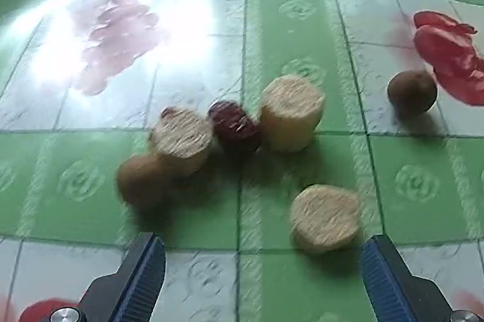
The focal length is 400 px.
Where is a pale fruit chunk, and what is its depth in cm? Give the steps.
Position in the image: (325, 220)
Edge pixels: (289, 219), (360, 219)
Apparent size = 360 − 289 = 71 px
Real size ≈ 2.8 cm
Depth = focal length × real size / apparent size = 400 × 2.8 / 71 = 15.8 cm
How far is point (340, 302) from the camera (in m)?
0.144
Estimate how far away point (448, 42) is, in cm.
24.1
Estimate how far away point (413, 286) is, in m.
0.085
